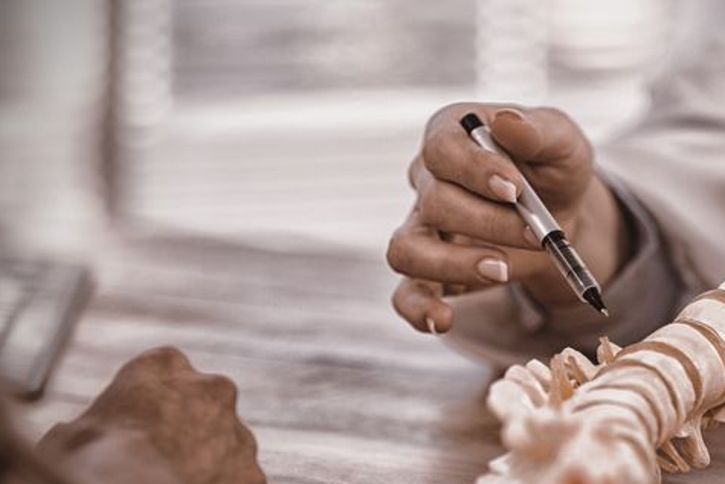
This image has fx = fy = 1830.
How far is the pen at (544, 225) from me, looking through this camera?
Answer: It's about 97.5 centimetres away.
So how far away from us is the point at (467, 200) in this picture?
Answer: I'd say 99.8 centimetres.
Measured from the camera, is the point at (672, 107) farther than the point at (678, 374)?
Answer: Yep.
distance camera the point at (565, 434)
Answer: It's 74.2 centimetres away.
